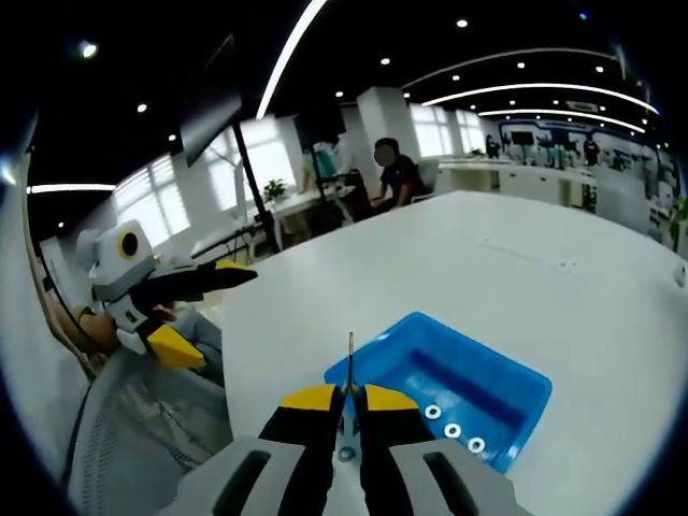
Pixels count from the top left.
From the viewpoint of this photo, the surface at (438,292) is 34.2 centimetres away.
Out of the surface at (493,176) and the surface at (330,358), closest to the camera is the surface at (330,358).
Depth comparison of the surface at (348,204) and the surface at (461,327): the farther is the surface at (348,204).
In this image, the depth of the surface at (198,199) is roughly 311.0 centimetres.
